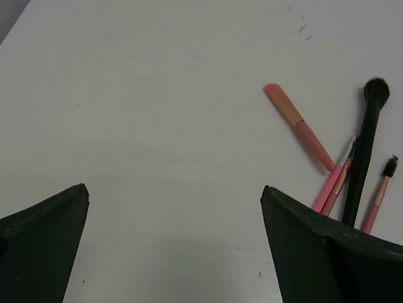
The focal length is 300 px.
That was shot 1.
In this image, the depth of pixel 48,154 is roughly twenty-seven centimetres.
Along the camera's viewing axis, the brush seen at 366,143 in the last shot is twenty-six centimetres out.
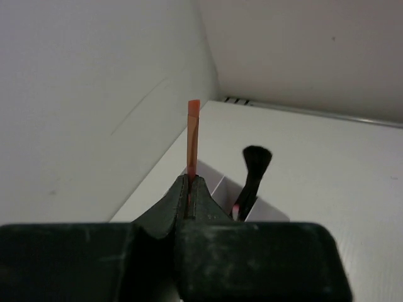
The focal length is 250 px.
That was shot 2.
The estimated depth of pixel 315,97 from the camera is fifty-eight centimetres.
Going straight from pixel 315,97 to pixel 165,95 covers thirty-five centimetres.
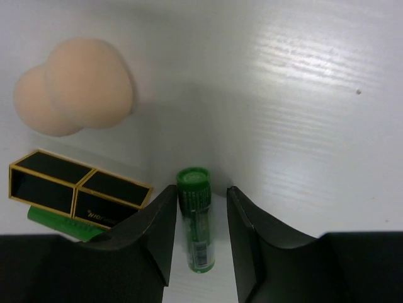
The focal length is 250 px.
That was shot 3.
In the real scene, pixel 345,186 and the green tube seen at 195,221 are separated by nine centimetres, point to point.
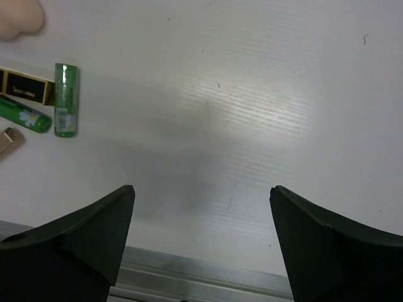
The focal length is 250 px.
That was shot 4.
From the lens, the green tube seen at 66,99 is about twenty-three centimetres away.
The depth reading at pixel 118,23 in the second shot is forty centimetres.
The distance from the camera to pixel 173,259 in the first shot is twenty-two centimetres.
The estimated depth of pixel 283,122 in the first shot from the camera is twenty-eight centimetres.
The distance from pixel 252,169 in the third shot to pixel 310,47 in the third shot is seven centimetres.
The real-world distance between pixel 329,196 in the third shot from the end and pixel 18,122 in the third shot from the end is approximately forty-seven centimetres.
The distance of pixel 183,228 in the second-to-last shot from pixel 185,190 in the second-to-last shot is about three centimetres.
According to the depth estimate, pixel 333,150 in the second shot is forty-seven centimetres from the camera.
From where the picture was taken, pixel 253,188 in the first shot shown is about twenty-four centimetres away.
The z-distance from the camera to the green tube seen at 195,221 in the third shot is fourteen centimetres.
